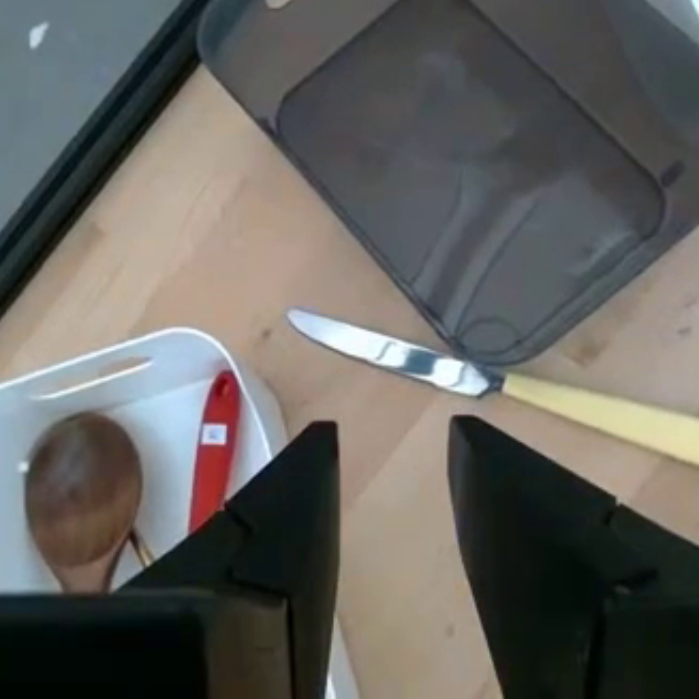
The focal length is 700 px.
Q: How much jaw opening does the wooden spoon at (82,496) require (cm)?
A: Approx. 5.2 centimetres
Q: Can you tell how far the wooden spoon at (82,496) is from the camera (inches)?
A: Approx. 12.2 inches
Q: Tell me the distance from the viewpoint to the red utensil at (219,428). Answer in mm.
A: Approx. 295 millimetres
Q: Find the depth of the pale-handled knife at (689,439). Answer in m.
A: Approx. 0.283 metres
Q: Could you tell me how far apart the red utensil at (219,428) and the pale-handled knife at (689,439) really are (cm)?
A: Approx. 19.5 centimetres
